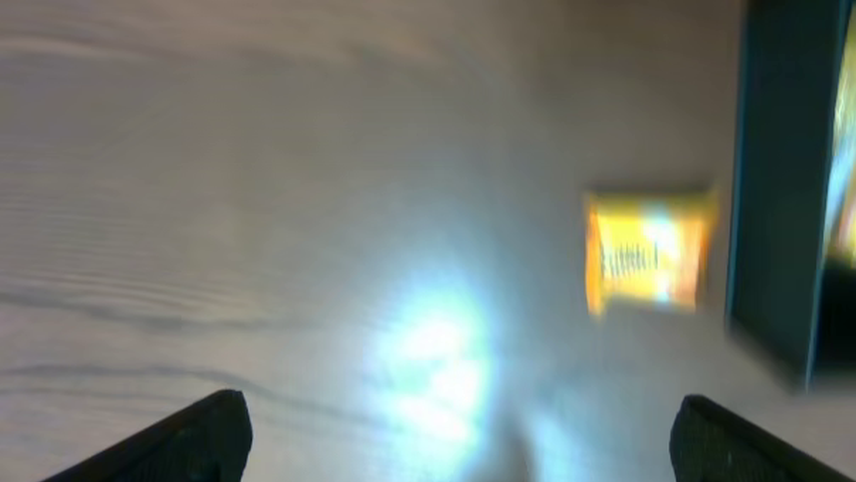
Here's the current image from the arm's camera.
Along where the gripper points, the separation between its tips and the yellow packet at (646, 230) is 17 cm.
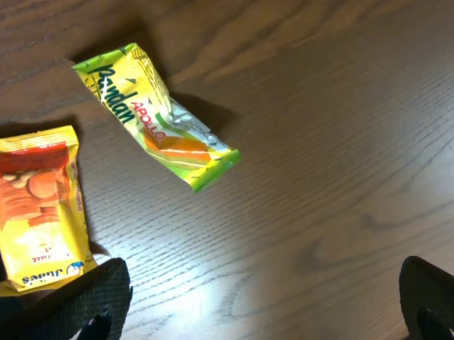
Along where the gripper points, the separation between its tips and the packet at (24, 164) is 11 cm.
